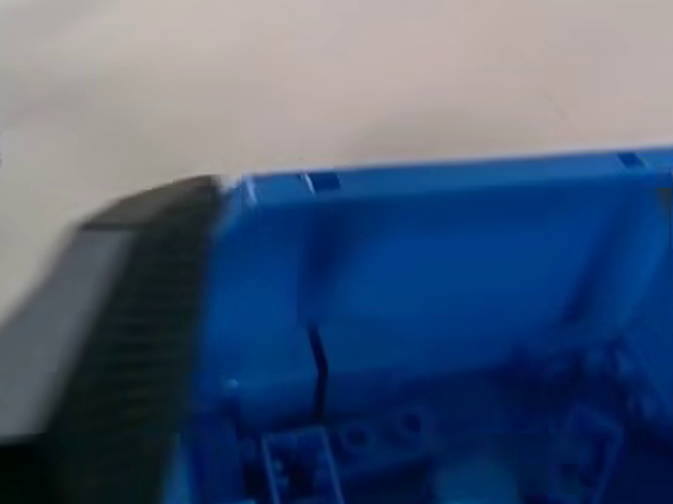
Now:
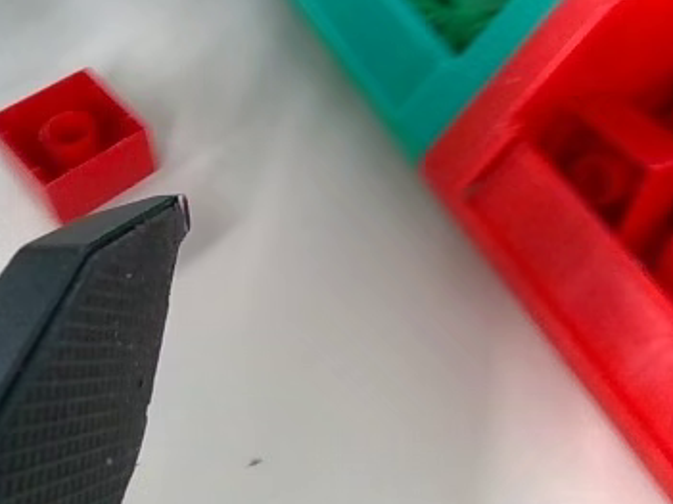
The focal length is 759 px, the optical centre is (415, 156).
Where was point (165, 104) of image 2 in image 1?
out of view
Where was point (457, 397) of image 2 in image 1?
out of view
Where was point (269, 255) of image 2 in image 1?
out of view
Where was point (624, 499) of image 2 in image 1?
out of view
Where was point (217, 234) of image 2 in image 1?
out of view
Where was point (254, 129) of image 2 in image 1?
out of view
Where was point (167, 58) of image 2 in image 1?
out of view
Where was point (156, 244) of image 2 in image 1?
on the gripper
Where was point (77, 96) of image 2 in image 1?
out of view
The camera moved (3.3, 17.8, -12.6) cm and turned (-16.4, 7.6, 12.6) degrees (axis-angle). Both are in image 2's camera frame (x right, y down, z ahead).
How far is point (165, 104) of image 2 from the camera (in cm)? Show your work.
Same point in image 1: out of view, so can't triangulate
Depth ≈ 24.6 cm
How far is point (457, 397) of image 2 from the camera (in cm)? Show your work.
Same point in image 1: out of view, so can't triangulate
Depth ≈ 19.3 cm
